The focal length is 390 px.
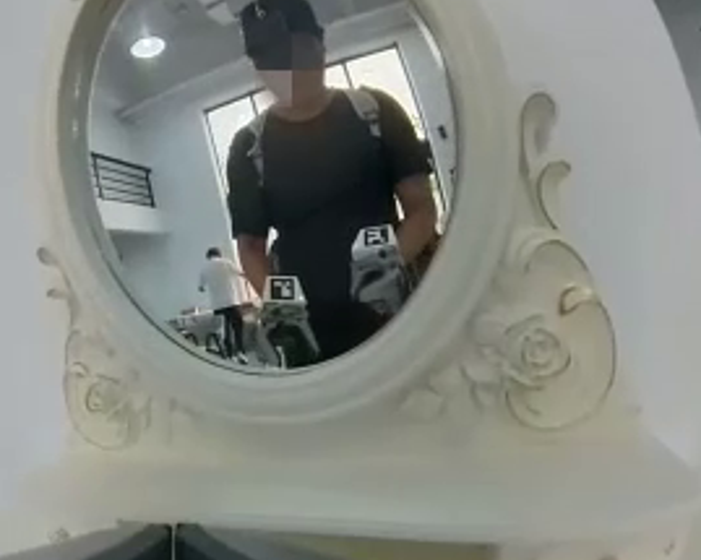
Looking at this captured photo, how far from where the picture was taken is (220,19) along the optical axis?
0.419m

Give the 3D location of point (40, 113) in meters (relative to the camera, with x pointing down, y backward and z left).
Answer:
(-0.247, -0.404, 0.388)

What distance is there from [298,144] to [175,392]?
31.8 cm

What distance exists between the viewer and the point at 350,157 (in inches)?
16.78

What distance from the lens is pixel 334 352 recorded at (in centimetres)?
42.7

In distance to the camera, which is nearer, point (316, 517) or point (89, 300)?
point (316, 517)

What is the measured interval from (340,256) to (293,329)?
0.094m

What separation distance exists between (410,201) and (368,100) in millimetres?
114

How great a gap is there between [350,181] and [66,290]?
381 millimetres

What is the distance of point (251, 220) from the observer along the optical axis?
1.432ft

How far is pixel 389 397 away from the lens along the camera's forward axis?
40.6 cm

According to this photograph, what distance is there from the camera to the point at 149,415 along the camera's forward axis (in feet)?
1.416

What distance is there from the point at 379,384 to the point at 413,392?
3.5cm

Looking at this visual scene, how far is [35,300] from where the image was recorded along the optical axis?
1.409 feet

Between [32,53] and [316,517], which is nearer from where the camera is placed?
[316,517]

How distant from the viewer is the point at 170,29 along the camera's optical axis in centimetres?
42.1

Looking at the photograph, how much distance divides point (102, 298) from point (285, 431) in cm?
27.9

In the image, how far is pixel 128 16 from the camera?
0.419m

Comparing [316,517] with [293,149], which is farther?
[293,149]

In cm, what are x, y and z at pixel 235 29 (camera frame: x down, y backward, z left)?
(-29.5, -42.0, 11.0)

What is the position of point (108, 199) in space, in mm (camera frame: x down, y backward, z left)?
(-114, -435, 296)
